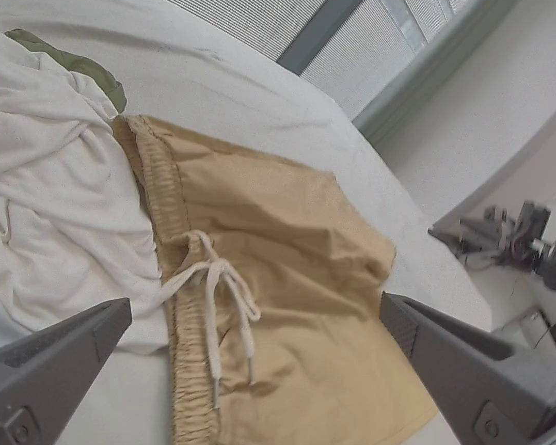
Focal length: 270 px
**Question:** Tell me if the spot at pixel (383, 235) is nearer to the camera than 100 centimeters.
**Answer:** Yes

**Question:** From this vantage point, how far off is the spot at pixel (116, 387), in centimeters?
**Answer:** Around 14 centimeters

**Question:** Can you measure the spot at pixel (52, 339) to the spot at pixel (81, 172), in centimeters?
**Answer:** Around 15 centimeters

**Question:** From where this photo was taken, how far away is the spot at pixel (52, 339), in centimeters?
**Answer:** Around 5 centimeters

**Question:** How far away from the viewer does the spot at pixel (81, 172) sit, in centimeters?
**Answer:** Around 16 centimeters

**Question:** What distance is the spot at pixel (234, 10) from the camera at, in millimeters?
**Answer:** Around 957 millimeters

